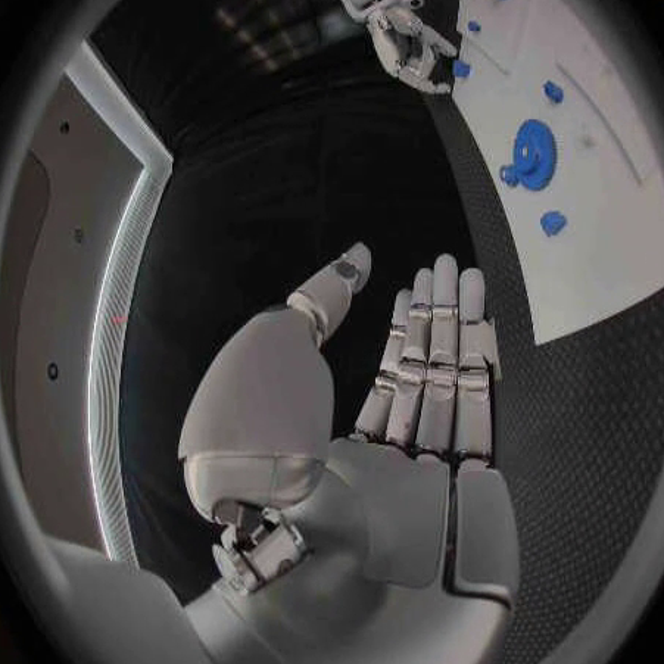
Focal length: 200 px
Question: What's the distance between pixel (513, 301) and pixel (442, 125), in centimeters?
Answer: About 36.1cm.

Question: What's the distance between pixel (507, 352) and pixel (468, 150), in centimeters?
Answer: About 28.4cm.

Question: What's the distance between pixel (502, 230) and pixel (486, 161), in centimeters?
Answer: About 8.7cm.

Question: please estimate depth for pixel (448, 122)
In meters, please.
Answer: Roughly 0.288m from the viewpoint.

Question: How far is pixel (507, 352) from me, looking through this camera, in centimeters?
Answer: I'd estimate 21.5cm.

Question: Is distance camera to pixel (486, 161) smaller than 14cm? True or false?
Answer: false

